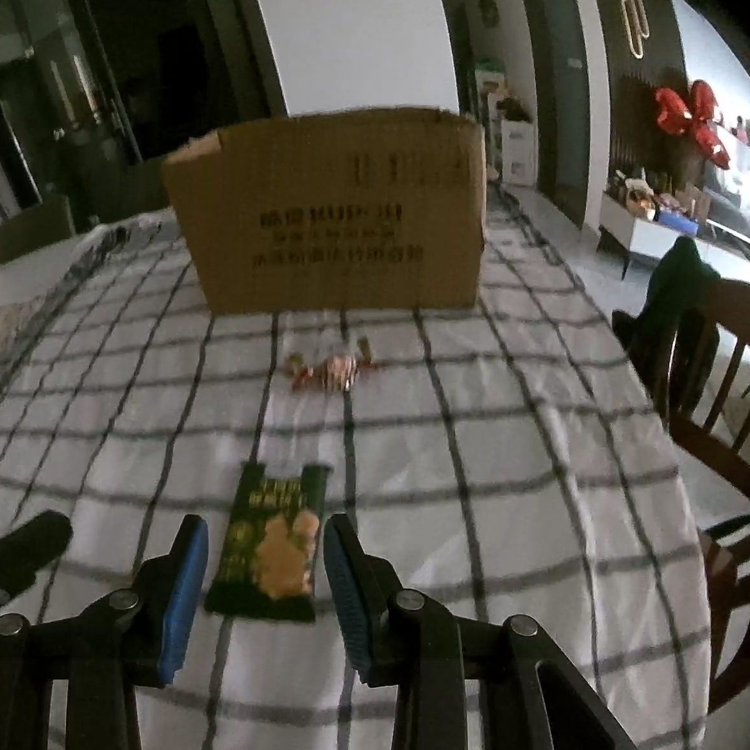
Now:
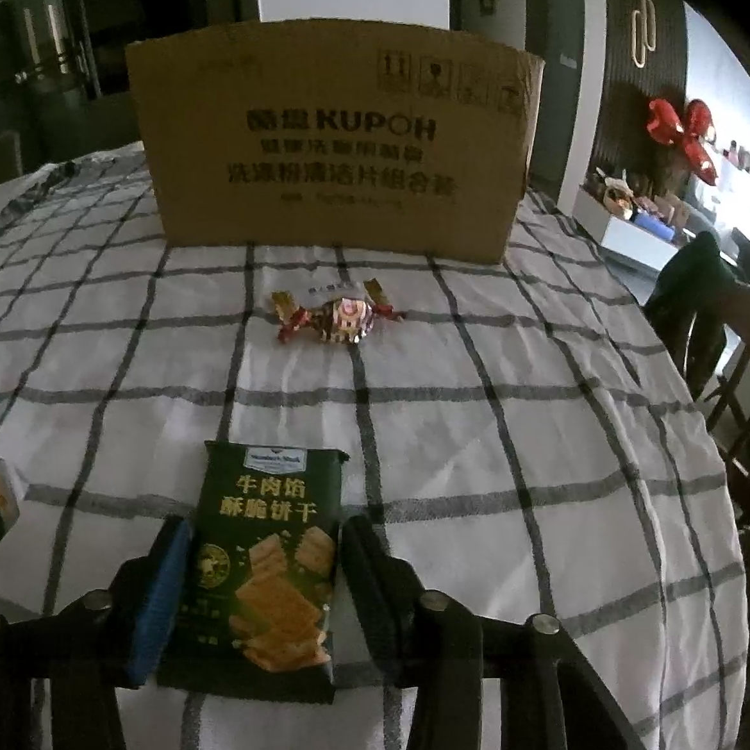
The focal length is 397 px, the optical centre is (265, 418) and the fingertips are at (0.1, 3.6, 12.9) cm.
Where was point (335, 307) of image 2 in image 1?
[329, 365]
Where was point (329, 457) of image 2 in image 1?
[317, 467]
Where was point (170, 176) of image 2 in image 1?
[208, 264]
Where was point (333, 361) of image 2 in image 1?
[330, 402]
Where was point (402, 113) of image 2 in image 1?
[374, 202]
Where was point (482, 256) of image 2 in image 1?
[458, 303]
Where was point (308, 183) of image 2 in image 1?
[312, 263]
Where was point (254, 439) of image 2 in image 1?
[273, 458]
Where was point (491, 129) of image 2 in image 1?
[445, 202]
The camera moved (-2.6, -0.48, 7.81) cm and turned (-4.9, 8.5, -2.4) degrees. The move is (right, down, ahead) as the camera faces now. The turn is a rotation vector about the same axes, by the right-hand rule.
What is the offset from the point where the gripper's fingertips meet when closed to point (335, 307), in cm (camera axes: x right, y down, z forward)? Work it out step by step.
In image 1: (329, 365)
Lens distortion: small
Without the rotation = (329, 365) rotated by (4.9, -8.5, 2.4) degrees = (273, 332)
Shift in x = 273 - 335 = -62 px
Pixels from centre = 273 - 265 = 8 px
Depth = (focal length * move right - pixels from centre * move ahead) / shift = (397 * (-2.6) - 8 * 7.81) / (-62) = (-1032.2 - 62.48) / (-62) = -1094.68 / (-62) = 17.7 cm
Right of the camera ≈ 3.2 cm
Down from the camera ≈ -5.1 cm
Offset = (right, down, depth) - fingertips = (3.2, -5.1, 17.7) - (0.1, 3.6, 12.9) = (3.1, -8.7, 4.8) cm
If I closed now, would that point be between the fingertips? no
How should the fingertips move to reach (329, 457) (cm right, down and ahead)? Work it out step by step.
In image 1: (317, 467)
Lens distortion: small
Without the rotation = (317, 467) rotated by (4.9, -8.5, 2.4) degrees = (256, 433)
Shift in x = 256 - 329 = -73 px
Pixels from centre = 256 - 265 = -9 px
Depth = (focal length * move right - pixels from centre * move ahead) / shift = (397 * (-2.6) - (-9) * 7.81) / (-73) = (-1032.2 - (-70.29)) / (-73) = -961.91 / (-73) = 13.2 cm
Right of the camera = (x - centre x) * depth / focal length = (329 - 265) * 13.2 / 397 = 2.1 cm
Down from the camera = (y - centre y) * depth / focal length = (457 - 418) * 13.2 / 397 = 1.3 cm
Offset = (right, down, depth) - fingertips = (2.1, 1.3, 13.2) - (0.1, 3.6, 12.9) = (2.0, -2.3, 0.3) cm
If I closed now, would that point be between the fingertips? no
